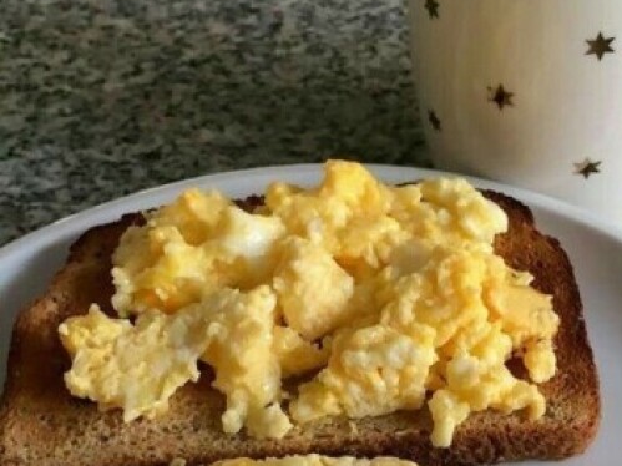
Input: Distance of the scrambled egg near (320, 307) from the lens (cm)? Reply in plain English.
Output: Along the camera's viewing axis, the scrambled egg near (320, 307) is 39.1 centimetres out.
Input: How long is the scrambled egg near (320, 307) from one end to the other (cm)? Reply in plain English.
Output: The maximum extent of the scrambled egg near (320, 307) is roughly 9.8 centimetres.
